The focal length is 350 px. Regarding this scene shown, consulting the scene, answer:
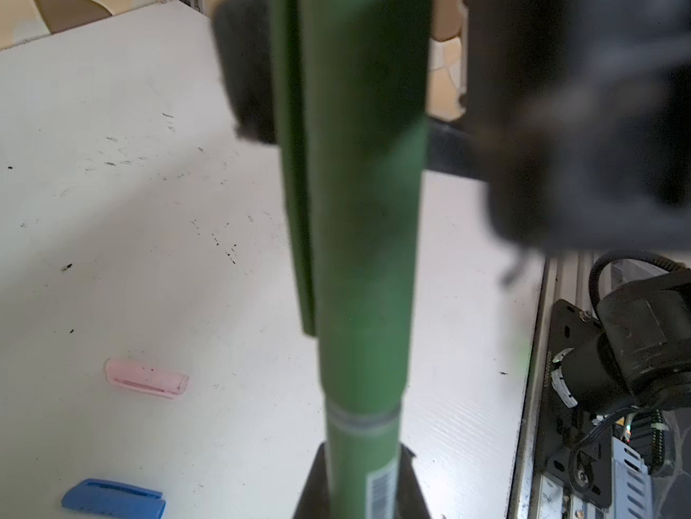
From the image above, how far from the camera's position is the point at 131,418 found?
0.266 m

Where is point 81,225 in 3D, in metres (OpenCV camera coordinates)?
(-0.244, -0.030, 0.343)

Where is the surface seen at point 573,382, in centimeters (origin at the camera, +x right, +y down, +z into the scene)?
(22.3, 11.2, 33.4)

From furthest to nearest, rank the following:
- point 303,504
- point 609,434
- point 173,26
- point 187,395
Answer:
point 173,26
point 609,434
point 187,395
point 303,504

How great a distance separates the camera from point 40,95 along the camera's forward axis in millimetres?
421

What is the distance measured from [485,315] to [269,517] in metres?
0.277

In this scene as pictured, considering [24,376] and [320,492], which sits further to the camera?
[24,376]

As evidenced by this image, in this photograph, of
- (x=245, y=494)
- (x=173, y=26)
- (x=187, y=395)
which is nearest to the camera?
(x=245, y=494)

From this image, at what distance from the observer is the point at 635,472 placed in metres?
0.325

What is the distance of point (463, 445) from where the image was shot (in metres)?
0.308

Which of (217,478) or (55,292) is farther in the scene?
(55,292)

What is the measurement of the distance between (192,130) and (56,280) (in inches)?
8.68

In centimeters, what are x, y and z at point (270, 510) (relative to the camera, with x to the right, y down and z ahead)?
(-5.3, 16.6, 25.3)

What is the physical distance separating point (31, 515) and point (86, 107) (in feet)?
1.266

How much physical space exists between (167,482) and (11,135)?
367 mm

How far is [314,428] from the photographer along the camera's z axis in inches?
11.40

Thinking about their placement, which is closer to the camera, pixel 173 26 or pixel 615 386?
pixel 615 386

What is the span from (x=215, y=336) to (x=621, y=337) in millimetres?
343

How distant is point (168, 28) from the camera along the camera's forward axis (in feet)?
1.834

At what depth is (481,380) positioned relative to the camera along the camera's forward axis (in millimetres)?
347

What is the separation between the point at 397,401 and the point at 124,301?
328 millimetres

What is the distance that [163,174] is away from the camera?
0.398 meters

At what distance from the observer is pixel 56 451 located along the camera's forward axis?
24.6 centimetres
